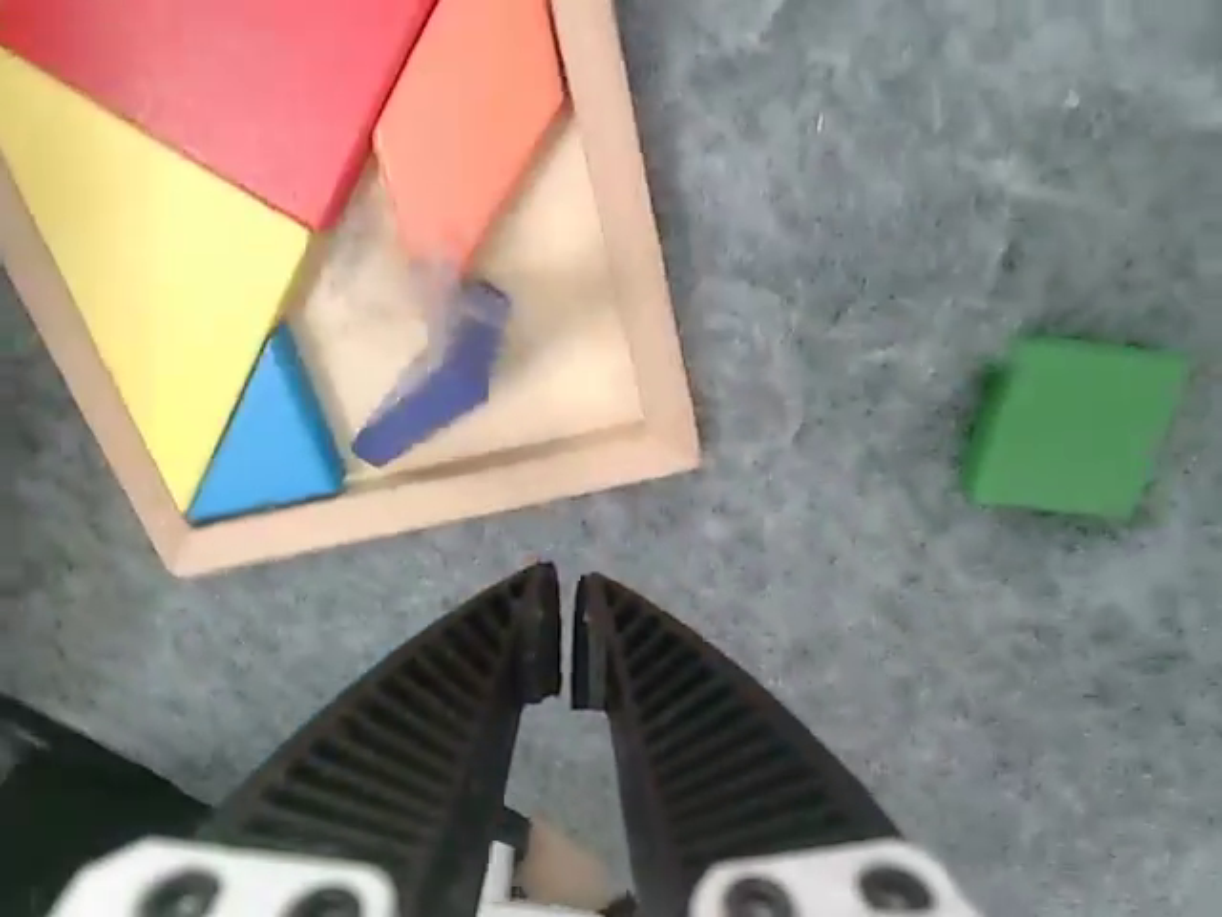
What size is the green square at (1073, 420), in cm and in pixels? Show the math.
Real span ≈ 3.8 cm
Opposite edges: (1061, 513), (1084, 341)
Span in pixels = √((1084 − 1061)² + (513 − 341)²) = 174 px
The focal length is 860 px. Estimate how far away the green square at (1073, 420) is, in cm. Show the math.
Depth = focal length × real span / span in pixels = 860 × 3.8 / 174 = 18.8 cm
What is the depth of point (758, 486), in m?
0.196
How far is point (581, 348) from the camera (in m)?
0.183
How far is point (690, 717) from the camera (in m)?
0.098
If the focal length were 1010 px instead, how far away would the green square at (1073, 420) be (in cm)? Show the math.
Depth = focal length × real span / span in pixels = 1010 × 3.8 / 174 = 22.1 cm
